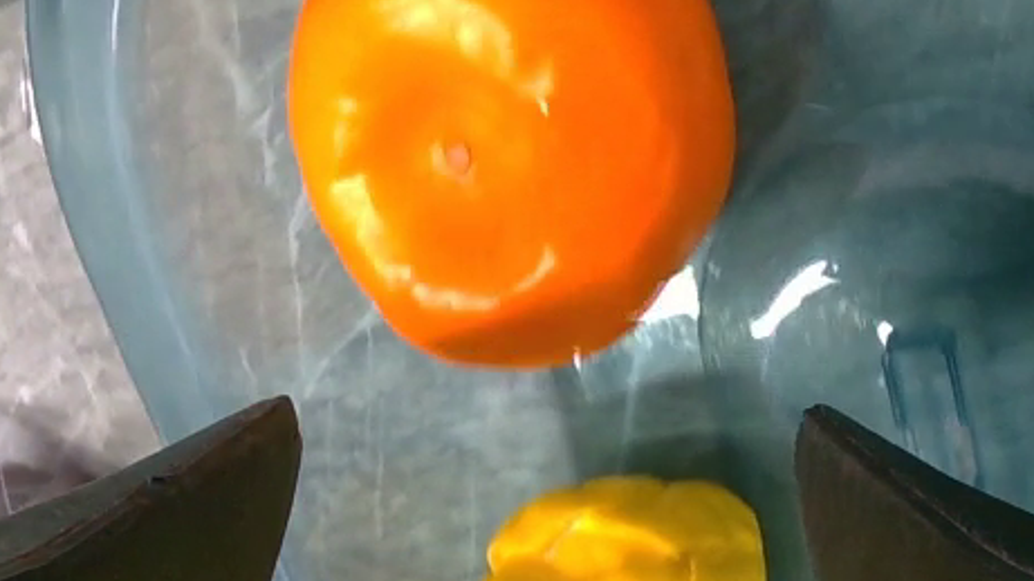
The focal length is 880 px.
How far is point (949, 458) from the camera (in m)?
0.183
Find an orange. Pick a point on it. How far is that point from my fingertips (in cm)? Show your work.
Where the fingertips would meet: at (540, 423), depth ≈ 14.9 cm
Orange: at (512, 104), depth ≈ 12.9 cm
Forward = object depth - fingertip depth = 12.9 - 14.9 = -2.0 cm
Right of the fingertips ≈ -0.3 cm
Down from the fingertips ≈ -4.9 cm
Total distance = sqrt(forward^2 + right^2 + down^2) = sqrt((-2.0)^2 + (-0.3)^2 + (-4.9)^2) = 5.3 cm
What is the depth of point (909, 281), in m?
0.173
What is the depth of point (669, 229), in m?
0.139
